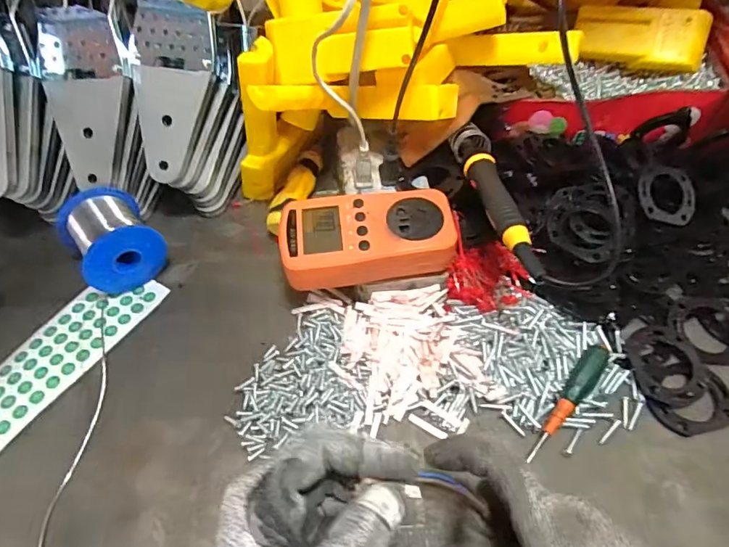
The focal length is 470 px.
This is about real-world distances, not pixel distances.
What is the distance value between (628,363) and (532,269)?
0.130 m

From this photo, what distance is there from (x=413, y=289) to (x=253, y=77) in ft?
0.661

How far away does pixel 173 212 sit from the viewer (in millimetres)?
443

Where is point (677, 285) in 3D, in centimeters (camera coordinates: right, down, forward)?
(25.8, 1.0, 39.1)

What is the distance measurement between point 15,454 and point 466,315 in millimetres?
329

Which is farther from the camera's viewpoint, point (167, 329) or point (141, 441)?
point (167, 329)

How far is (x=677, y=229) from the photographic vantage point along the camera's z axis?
0.394m

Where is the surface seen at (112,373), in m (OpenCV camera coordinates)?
(-0.185, 0.074, 0.349)

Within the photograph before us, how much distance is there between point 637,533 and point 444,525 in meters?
0.120

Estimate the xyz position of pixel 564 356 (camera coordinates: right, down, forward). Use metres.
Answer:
(0.147, 0.061, 0.349)

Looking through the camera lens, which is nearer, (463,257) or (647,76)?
(463,257)

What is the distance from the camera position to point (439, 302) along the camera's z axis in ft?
1.210

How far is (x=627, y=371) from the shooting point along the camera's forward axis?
0.344 m

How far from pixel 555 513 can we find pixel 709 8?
47.5cm

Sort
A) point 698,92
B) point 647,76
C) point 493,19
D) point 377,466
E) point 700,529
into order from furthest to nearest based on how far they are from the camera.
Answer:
point 647,76, point 698,92, point 493,19, point 700,529, point 377,466

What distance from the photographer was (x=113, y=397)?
34.1 cm

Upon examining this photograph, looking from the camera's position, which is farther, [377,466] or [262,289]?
[262,289]

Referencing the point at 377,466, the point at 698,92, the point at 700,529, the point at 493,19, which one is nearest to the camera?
the point at 377,466

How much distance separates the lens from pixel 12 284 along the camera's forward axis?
39.7 cm

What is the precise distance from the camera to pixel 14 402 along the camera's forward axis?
33.5 centimetres

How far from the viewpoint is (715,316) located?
37.2cm

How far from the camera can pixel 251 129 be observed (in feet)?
1.316

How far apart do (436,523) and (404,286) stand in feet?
0.540
